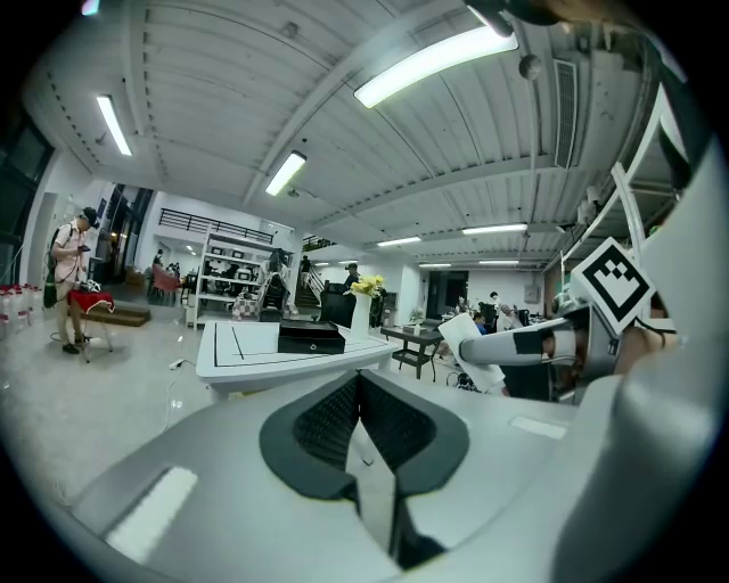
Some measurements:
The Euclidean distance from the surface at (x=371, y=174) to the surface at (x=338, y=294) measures 2.0 m.
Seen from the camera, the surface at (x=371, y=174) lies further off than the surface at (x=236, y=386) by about 2.1 m.
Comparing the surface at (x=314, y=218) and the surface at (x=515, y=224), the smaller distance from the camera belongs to the surface at (x=515, y=224).
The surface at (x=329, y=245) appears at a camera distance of 5.3 m.
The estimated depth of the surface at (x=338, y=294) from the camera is 2.8 m.
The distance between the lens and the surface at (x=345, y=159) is 2.2 m.
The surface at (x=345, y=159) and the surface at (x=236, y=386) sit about 2.8 m from each other.
